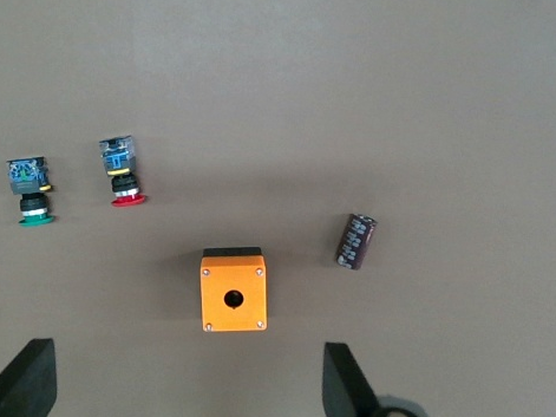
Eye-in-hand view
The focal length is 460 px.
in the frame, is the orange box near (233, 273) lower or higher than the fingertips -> higher
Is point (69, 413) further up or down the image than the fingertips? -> down
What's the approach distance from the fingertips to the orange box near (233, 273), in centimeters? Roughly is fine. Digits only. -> 34
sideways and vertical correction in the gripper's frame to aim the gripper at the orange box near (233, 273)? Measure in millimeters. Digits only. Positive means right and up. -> 24, -75
